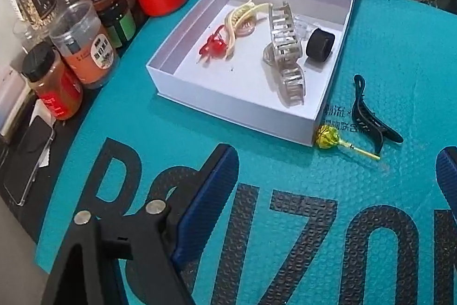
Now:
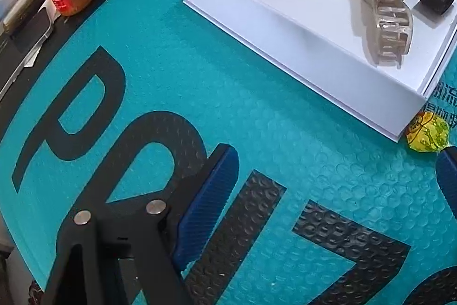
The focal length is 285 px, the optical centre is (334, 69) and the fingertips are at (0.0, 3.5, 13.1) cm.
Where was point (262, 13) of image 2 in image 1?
[213, 93]
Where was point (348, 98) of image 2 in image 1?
[277, 130]
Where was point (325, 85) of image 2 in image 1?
[262, 126]
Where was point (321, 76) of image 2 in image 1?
[258, 121]
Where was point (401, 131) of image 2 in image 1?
[312, 139]
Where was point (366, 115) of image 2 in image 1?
[290, 136]
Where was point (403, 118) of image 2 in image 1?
[310, 133]
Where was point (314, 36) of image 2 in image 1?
[247, 101]
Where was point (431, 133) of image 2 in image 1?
[327, 136]
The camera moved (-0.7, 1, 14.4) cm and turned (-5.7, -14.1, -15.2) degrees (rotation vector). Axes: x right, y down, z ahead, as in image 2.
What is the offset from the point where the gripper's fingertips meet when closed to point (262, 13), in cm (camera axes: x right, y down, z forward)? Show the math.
In image 1: (213, 93)
Lens distortion: too large to triangulate
Depth by eye ≈ 17.1 cm
Right of the camera ≈ -4.4 cm
Down from the camera ≈ -3.5 cm
From the fingertips = (right, down, depth) - fingertips = (-4.4, -3.5, 17.1) - (0.0, 3.5, 13.1) = (-4.4, -7.0, 4.0) cm
Between the fingers? no
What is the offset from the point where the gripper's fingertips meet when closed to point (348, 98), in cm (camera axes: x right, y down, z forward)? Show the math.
In image 1: (277, 130)
Lens distortion: too large to triangulate
Depth by eye ≈ 18.2 cm
Right of the camera = (x - centre x) · depth / focal length = (348 - 334) · 18.2 / 285 = 0.9 cm
Down from the camera = (y - centre y) · depth / focal length = (98 - 69) · 18.2 / 285 = 1.9 cm
From the fingertips = (right, down, depth) - fingertips = (0.9, 1.9, 18.2) - (0.0, 3.5, 13.1) = (0.9, -1.6, 5.1) cm
Between the fingers? no
